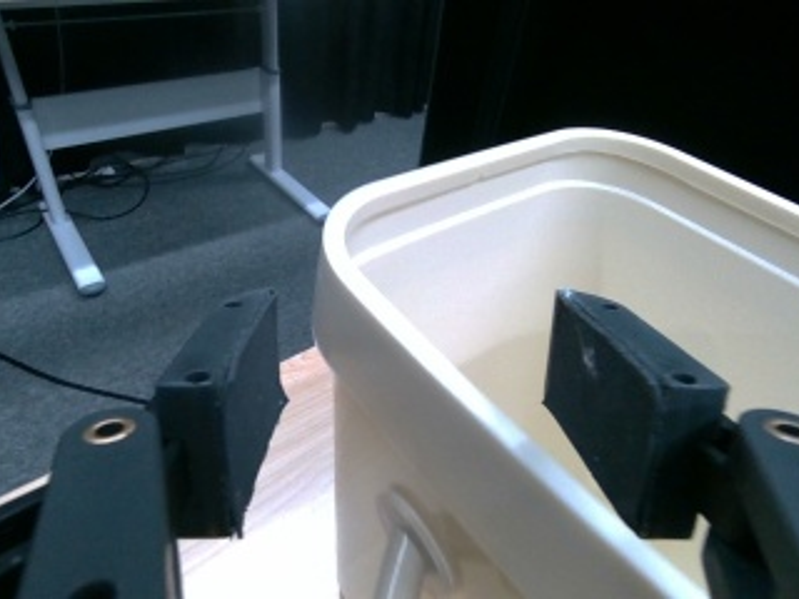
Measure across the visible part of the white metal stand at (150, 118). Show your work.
Actual size: about 78.2 cm
Endpoints: (31, 153), (277, 81)
Size in pixels = sqrt((277 - 31)^2 + (153 - 81)^2) = 256 px
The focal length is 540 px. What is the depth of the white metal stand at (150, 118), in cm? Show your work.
Distance = focal length * actual size / size in pixels = 540 * 78.2 / 256 = 165.0 cm
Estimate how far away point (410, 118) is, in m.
2.58
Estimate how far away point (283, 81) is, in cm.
208.4
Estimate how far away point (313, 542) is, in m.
0.39
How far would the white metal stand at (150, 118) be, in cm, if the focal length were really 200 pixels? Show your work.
Distance = focal length * actual size / size in pixels = 200 * 78.2 / 256 = 61.1 cm
